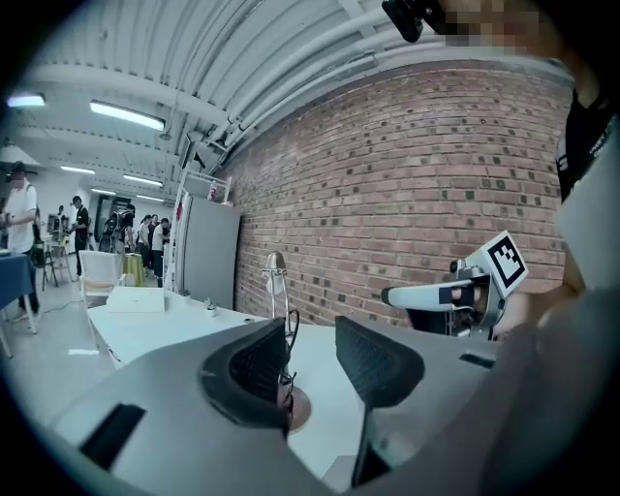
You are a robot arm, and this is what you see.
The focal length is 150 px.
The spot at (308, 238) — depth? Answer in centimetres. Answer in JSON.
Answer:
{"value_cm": 93.6}
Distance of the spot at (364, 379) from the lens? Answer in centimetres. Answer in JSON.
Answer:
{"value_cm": 7.2}
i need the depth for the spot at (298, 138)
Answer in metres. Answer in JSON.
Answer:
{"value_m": 1.096}
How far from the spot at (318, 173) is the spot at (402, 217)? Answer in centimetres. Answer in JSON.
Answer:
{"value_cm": 61.2}
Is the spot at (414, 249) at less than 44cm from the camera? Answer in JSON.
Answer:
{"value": false}
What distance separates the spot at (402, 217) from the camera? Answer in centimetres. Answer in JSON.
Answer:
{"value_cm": 61.0}
